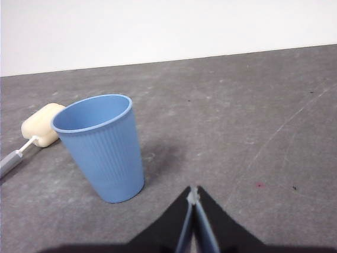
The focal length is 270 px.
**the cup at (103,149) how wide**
7.1 centimeters.

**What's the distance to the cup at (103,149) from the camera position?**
26.3 centimeters.

